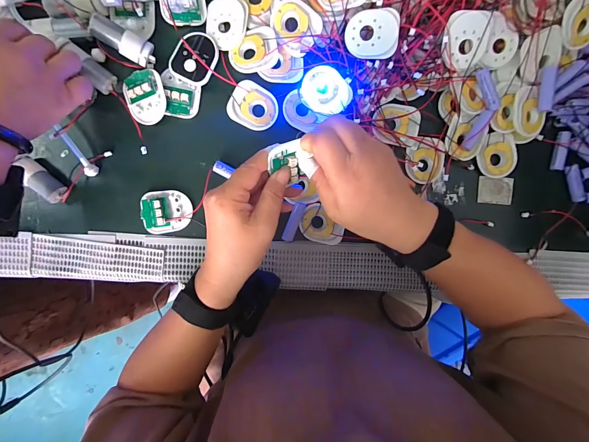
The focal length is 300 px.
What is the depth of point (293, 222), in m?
0.355
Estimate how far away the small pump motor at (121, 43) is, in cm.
32.4
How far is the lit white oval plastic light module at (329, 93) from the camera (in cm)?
34.8
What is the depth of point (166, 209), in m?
0.346
